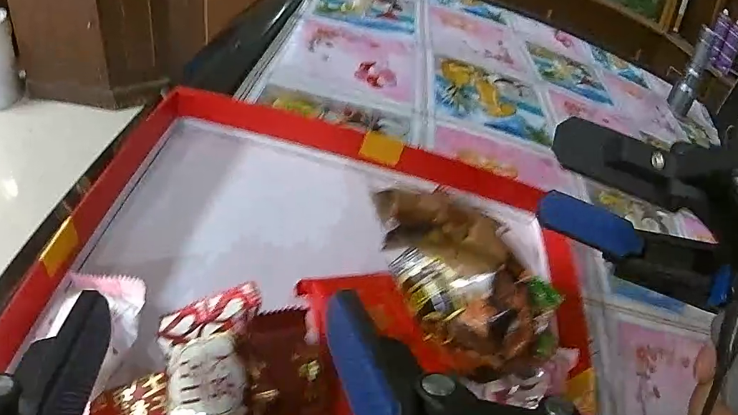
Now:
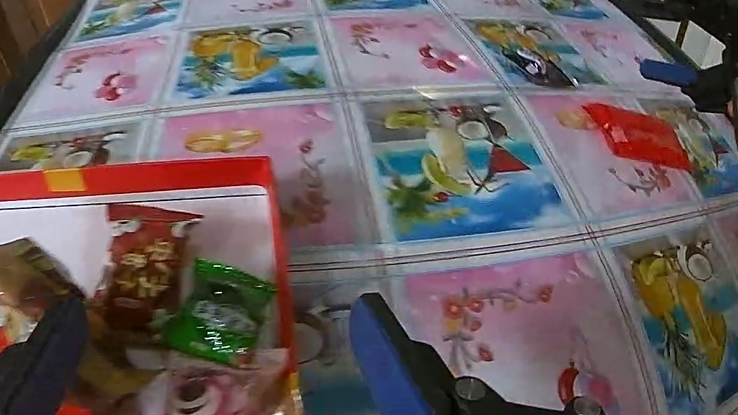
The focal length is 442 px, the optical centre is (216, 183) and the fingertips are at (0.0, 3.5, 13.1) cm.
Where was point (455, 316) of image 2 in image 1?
[642, 359]
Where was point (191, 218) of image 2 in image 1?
[501, 226]
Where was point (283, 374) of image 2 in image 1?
[573, 370]
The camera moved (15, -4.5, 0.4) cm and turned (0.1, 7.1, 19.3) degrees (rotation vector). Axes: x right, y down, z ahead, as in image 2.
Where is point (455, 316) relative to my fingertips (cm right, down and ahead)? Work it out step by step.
Match in image 1: (642, 359)
Lens distortion: too large to triangulate
Estimated depth ≈ 18.8 cm
Right of the camera ≈ 11.8 cm
Down from the camera ≈ 6.6 cm
From the fingertips = (right, down, depth) - fingertips = (11.8, 6.6, 18.8) - (0.0, 3.5, 13.1) = (11.8, 3.1, 5.7) cm
Between the fingers? no
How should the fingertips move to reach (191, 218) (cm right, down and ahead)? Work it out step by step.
Match in image 1: (501, 226)
Lens distortion: too large to triangulate
Estimated depth ≈ 22.9 cm
Right of the camera = (x - centre x) · depth / focal length = (191 - 216) · 22.9 / 442 = -1.3 cm
Down from the camera = (y - centre y) · depth / focal length = (218 - 183) · 22.9 / 442 = 1.8 cm
From the fingertips = (right, down, depth) - fingertips = (-1.3, 1.8, 22.9) - (0.0, 3.5, 13.1) = (-1.3, -1.7, 9.8) cm
Between the fingers? no
